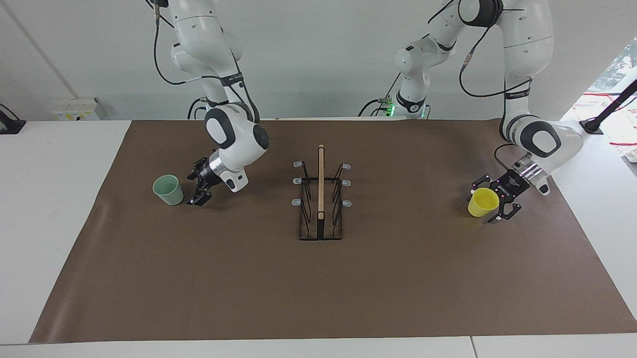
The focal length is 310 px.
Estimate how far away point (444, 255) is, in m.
0.919
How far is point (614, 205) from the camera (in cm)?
105.0
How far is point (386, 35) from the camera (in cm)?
161.6
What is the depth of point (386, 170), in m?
1.108
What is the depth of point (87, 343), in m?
0.767
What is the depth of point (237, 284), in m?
0.861
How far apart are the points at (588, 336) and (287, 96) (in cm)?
171.9
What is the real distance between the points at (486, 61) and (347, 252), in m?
1.523
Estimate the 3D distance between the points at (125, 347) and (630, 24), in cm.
262.7
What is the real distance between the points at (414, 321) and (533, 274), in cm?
39.3
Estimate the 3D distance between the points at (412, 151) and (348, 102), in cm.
91.1
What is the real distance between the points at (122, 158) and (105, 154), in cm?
6.9
